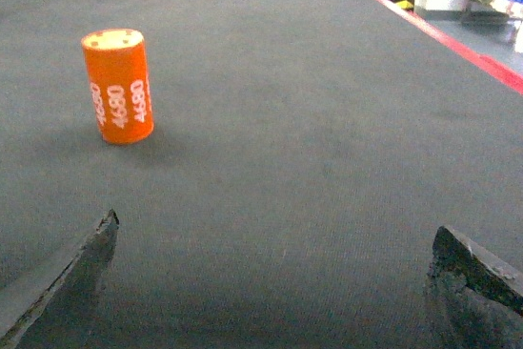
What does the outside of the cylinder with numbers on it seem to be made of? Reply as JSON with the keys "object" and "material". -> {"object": "cylinder with numbers on it", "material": "plastic"}
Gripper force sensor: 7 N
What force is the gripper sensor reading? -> The gripper force sensor reads 7 N.
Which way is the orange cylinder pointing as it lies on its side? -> The orange cylinder isn't lying on its side; it is standing upright.
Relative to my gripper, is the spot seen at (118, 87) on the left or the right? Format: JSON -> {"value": "left"}
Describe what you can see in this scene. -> An orange cylinder printed with the number 4680 stands on a dark grey surface, towards the upper left. A red strip runs along the surface at the upper right, with something pale and dark partly visible beyond it. The dark tips of the gripper show at the lower left and lower right.
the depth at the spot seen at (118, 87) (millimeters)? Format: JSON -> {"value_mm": 291}
